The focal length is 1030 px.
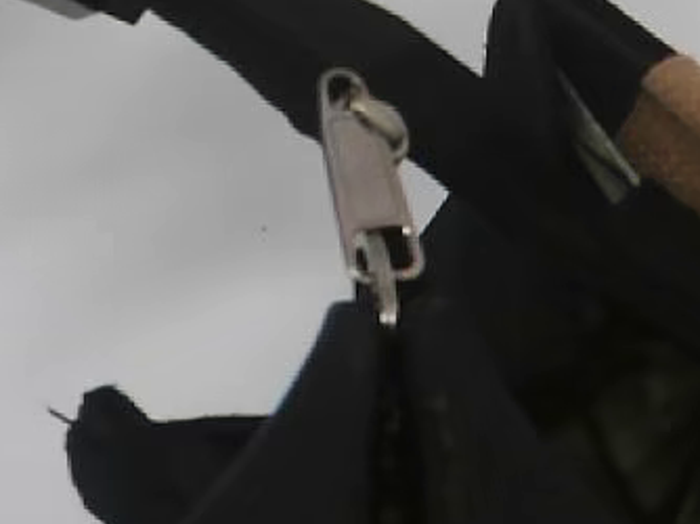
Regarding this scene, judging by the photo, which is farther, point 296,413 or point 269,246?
point 269,246

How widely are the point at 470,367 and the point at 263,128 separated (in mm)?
270

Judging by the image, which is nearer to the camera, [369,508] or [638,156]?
[369,508]

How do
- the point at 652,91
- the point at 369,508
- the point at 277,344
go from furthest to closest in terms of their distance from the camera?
the point at 277,344
the point at 652,91
the point at 369,508

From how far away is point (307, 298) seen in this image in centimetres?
34.1

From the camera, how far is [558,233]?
0.494 ft

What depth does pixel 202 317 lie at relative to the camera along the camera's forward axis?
0.344m

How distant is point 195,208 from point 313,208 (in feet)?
0.133

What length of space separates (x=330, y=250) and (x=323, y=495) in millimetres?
265

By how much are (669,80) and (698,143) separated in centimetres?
1.0

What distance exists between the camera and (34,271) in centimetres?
35.6

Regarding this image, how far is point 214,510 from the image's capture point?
0.264ft

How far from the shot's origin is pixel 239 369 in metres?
0.337

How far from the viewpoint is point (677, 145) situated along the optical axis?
0.500ft

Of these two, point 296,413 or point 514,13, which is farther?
point 514,13

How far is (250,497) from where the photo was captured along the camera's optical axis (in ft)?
0.268

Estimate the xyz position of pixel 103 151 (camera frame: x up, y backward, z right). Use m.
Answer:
(0.039, -0.367, -0.087)

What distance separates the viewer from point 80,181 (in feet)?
1.195

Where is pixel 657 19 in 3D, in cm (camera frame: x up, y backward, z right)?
(8.7, -35.8, 11.0)

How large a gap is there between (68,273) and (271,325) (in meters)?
0.073

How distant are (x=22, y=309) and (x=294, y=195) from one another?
97 mm

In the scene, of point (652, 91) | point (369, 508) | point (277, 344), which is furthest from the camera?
point (277, 344)

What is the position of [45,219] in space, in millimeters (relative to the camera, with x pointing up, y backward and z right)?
(15, -361, -105)
